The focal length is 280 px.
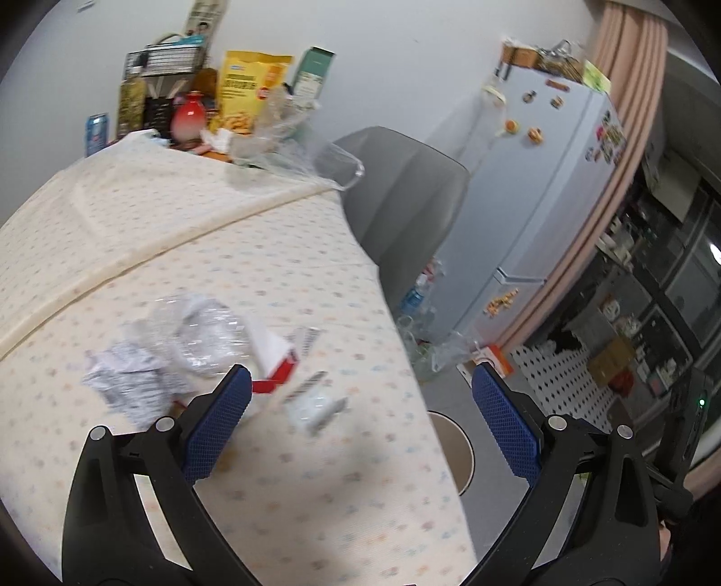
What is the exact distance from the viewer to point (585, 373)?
5.787ft

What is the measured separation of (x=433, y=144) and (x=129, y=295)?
1200 millimetres

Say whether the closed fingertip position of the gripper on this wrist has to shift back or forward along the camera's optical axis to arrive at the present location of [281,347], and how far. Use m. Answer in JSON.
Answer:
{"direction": "forward", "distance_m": 0.075}

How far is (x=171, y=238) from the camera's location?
0.900 feet

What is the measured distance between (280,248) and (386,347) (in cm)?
19.0

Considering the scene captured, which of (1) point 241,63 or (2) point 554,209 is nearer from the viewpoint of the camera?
(1) point 241,63

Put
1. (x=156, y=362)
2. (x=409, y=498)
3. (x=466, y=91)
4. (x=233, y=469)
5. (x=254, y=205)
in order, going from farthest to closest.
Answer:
1. (x=466, y=91)
2. (x=254, y=205)
3. (x=409, y=498)
4. (x=233, y=469)
5. (x=156, y=362)

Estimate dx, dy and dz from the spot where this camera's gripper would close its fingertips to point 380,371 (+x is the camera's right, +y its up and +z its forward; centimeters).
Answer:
(2.0, -4.6, 13.4)

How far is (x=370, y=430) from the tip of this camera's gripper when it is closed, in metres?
0.12

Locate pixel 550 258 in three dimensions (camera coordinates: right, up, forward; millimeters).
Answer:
(858, 137, 1029)

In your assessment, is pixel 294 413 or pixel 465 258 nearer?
pixel 294 413

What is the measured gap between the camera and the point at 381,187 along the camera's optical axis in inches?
30.72

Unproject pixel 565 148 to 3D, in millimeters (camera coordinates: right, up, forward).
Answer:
(722, 494, 678)

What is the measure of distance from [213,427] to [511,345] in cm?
160.4

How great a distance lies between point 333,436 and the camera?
0.20 metres

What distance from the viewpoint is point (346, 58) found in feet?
2.41

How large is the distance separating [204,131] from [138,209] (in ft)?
1.36

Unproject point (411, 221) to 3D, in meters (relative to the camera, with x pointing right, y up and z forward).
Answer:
(0.137, 0.180, 0.713)

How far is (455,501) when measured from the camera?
0.578 ft

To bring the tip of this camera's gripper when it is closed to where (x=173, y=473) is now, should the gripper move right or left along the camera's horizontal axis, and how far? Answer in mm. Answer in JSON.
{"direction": "left", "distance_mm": 45}

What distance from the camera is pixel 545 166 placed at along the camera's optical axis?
0.77m

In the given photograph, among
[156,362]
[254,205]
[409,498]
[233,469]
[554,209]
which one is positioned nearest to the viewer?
[156,362]

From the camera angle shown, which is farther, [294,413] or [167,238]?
[167,238]

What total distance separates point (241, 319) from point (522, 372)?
1.78 meters

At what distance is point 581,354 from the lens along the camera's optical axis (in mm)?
1960

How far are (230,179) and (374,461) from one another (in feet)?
1.66

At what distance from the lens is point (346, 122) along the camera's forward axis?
3.008 ft
